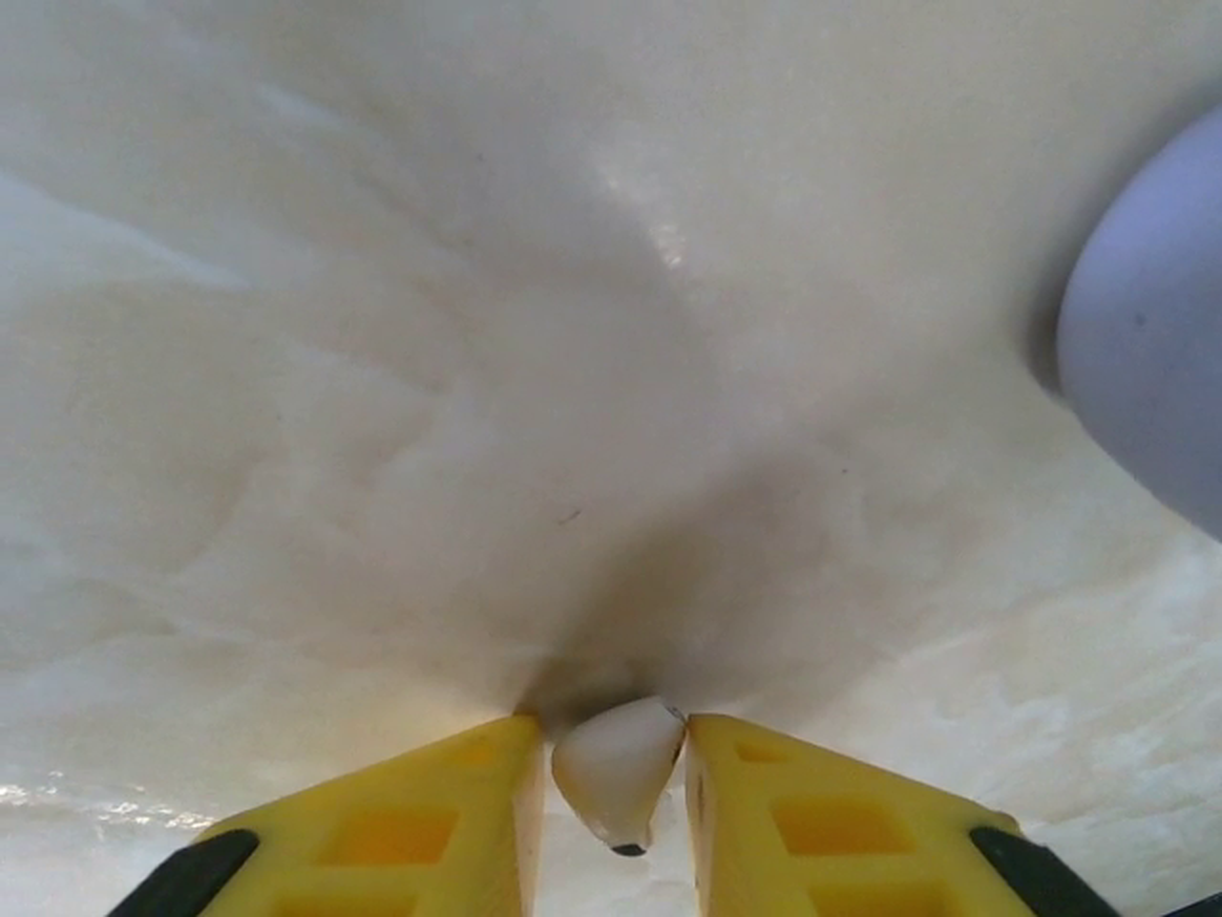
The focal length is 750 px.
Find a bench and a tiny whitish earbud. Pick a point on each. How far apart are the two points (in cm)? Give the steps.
Bench: pixel (380, 381), depth: about 5.7 cm
Tiny whitish earbud: pixel (613, 768), depth: about 8.3 cm
Difference across the image: about 4.4 cm
Depth difference = 8.3 - 5.7 = 2.6 cm
Distance = sqrt(difference across the image^2 + depth difference^2) = sqrt(4.4^2 + 2.6^2) = 5.1 cm
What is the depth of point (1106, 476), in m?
0.090
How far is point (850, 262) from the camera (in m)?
0.062
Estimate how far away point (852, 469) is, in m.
0.078
